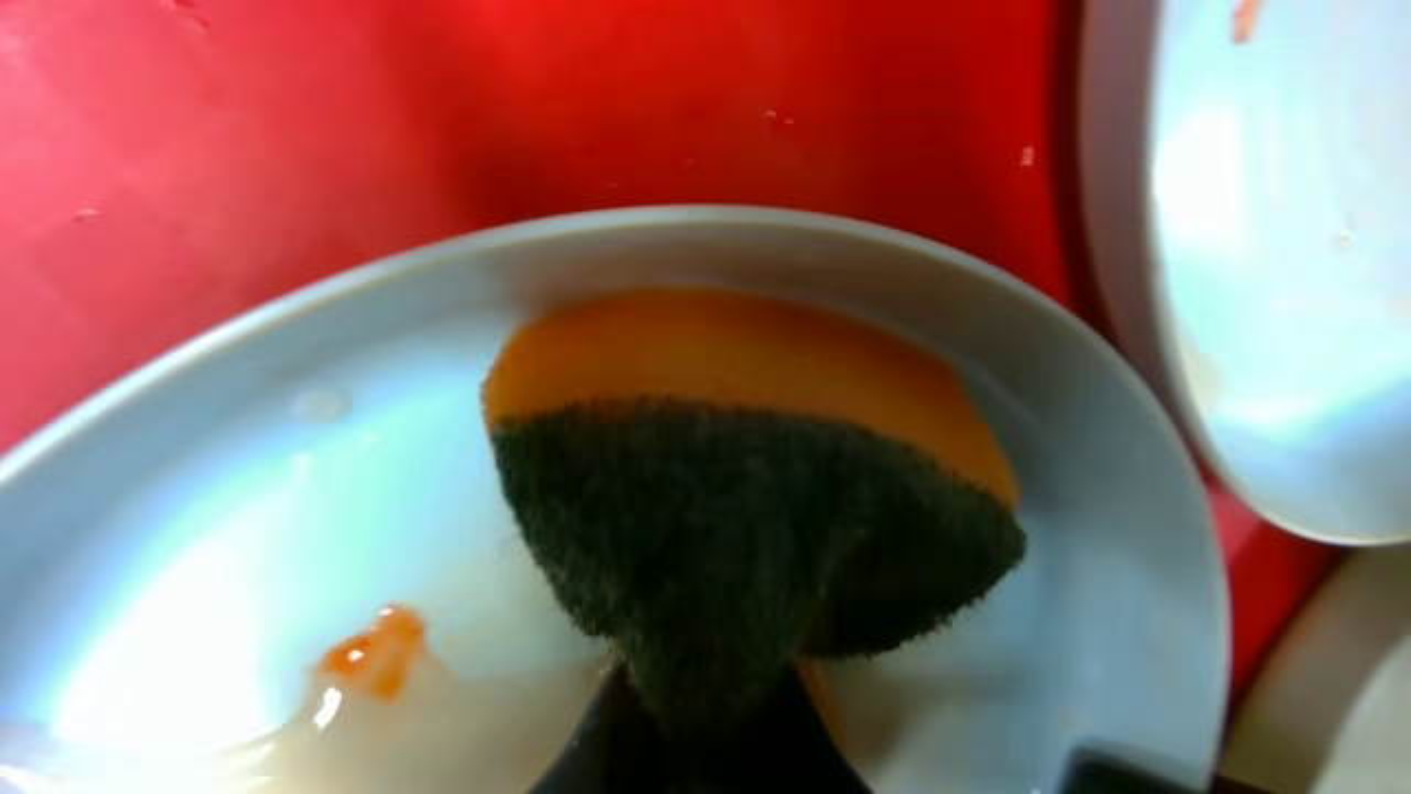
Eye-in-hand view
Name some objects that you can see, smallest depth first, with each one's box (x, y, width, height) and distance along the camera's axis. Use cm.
1. white oval plate: [0, 207, 1228, 587]; 8.8 cm
2. orange food scrap: [317, 604, 109, 97]; 10.0 cm
3. white oval plate: [1080, 0, 331, 545]; 11.4 cm
4. white dish: [1221, 547, 190, 247]; 13.9 cm

